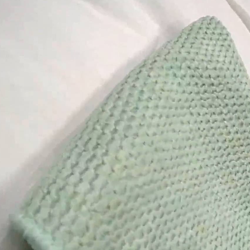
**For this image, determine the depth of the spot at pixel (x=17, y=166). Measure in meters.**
Roughly 0.096 m

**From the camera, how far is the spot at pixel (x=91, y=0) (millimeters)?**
Roughly 139 mm

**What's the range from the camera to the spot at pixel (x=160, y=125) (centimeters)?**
Roughly 12.9 cm

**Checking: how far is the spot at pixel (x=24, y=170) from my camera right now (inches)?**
Roughly 3.8 in

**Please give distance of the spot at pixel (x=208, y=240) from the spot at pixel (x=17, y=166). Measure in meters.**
Roughly 0.088 m

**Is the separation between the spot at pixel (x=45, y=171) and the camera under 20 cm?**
Yes

